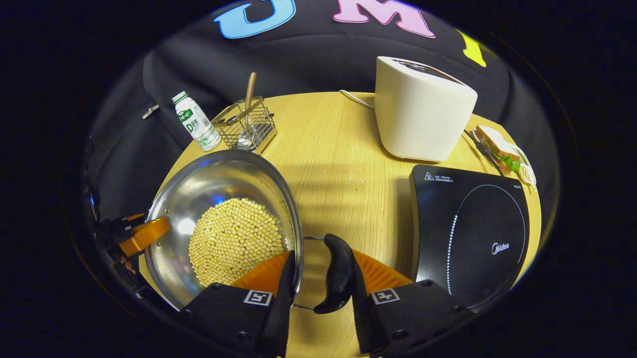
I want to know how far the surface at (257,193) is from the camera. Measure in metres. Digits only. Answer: 0.200
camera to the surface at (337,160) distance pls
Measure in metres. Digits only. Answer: 0.269
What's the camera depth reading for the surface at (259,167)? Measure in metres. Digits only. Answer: 0.176
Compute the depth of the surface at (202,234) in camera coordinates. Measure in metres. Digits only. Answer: 0.185
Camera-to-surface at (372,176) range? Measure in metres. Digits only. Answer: 0.237
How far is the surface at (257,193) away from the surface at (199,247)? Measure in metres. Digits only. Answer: 0.140
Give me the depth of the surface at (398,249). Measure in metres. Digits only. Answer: 0.165
